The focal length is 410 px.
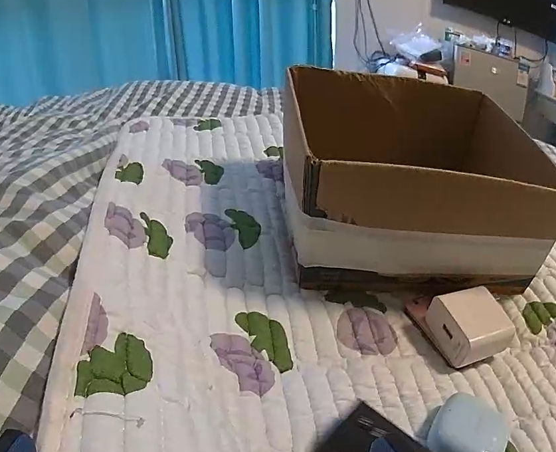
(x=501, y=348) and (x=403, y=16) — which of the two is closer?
(x=501, y=348)

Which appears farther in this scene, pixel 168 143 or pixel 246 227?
pixel 168 143

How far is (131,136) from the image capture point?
414 mm

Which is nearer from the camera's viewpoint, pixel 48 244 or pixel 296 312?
pixel 48 244

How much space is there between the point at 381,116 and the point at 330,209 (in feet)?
0.655

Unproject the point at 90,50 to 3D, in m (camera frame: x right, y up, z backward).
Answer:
(-0.663, 0.714, -1.356)

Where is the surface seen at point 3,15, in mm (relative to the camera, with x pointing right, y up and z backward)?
(-738, 683, -895)

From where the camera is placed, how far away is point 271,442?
178mm

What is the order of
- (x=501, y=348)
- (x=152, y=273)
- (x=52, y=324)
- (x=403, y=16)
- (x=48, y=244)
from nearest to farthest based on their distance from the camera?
(x=52, y=324) → (x=48, y=244) → (x=152, y=273) → (x=501, y=348) → (x=403, y=16)

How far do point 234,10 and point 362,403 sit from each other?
2206mm

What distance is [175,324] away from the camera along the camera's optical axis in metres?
0.201

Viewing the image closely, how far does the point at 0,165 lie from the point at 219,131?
257 millimetres

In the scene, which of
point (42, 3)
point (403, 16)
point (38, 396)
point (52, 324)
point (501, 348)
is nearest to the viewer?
point (38, 396)

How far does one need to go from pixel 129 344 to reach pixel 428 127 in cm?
37.2

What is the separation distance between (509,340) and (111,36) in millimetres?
1747

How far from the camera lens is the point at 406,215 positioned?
0.817 feet

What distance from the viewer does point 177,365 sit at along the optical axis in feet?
0.526

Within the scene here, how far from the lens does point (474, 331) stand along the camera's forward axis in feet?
0.795

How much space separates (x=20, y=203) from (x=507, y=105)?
6.595ft

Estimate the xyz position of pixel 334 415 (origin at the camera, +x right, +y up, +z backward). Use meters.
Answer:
(0.034, -0.100, -0.204)

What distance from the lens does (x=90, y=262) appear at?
7.05 inches

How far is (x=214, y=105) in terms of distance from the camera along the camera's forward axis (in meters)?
0.551

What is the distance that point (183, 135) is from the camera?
44.8cm
